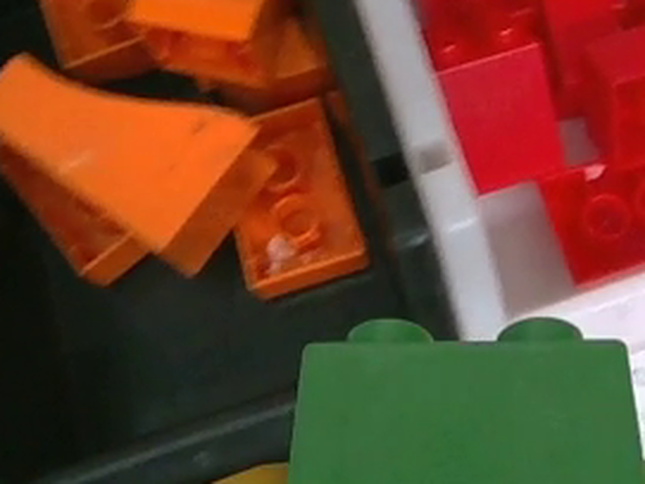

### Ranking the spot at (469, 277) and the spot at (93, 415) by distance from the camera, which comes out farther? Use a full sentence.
From the camera's viewpoint, the farther of the spot at (469, 277) and the spot at (93, 415) is the spot at (93, 415).

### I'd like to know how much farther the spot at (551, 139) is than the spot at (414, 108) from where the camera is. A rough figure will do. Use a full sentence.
Seen from the camera, the spot at (551, 139) lies further off than the spot at (414, 108) by about 4 centimeters.

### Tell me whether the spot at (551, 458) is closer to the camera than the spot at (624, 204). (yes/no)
yes

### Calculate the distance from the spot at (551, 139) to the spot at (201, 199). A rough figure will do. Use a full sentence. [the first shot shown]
The Euclidean distance from the spot at (551, 139) to the spot at (201, 199) measures 9 centimeters.

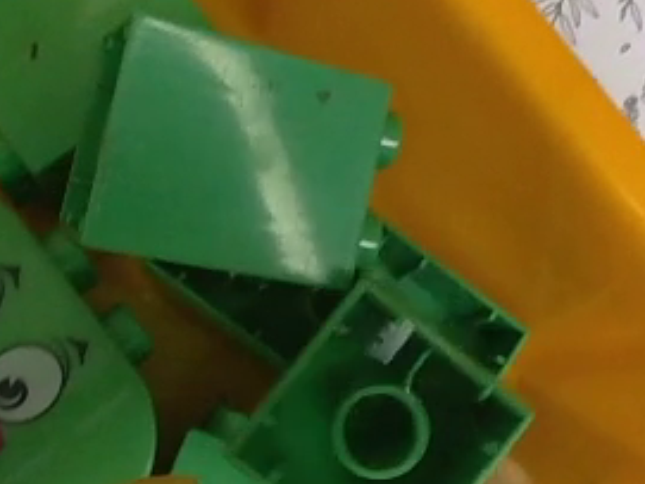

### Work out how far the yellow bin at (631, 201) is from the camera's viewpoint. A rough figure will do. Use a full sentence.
The yellow bin at (631, 201) is at a depth of 12 centimeters.

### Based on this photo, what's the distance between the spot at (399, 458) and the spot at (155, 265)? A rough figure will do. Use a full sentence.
Going straight from the spot at (399, 458) to the spot at (155, 265) covers 5 centimeters.

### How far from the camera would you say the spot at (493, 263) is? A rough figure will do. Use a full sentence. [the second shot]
Along the camera's viewing axis, the spot at (493, 263) is 16 centimeters out.

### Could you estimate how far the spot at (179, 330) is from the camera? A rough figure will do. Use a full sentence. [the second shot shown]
In camera coordinates, the spot at (179, 330) has a depth of 18 centimeters.

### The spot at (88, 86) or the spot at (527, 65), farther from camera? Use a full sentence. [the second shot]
Depth comparison of the spot at (88, 86) and the spot at (527, 65): the farther is the spot at (88, 86).

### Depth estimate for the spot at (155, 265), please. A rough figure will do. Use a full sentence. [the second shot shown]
The spot at (155, 265) has a depth from the camera of 16 centimeters.

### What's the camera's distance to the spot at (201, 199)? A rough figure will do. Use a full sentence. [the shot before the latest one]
From where the picture was taken, the spot at (201, 199) is about 23 centimeters away.

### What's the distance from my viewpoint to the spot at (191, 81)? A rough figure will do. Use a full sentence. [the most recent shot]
The scene depth at the spot at (191, 81) is 13 centimeters.

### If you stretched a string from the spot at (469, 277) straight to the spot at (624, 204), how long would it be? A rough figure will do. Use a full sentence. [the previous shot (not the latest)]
The spot at (469, 277) and the spot at (624, 204) sit about 7 centimeters from each other.

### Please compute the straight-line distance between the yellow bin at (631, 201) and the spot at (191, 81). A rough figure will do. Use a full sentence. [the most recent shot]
From the yellow bin at (631, 201) to the spot at (191, 81) it is 6 centimeters.

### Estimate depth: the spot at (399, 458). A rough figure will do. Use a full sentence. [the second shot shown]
The spot at (399, 458) lies at roughly 14 centimeters from the camera.

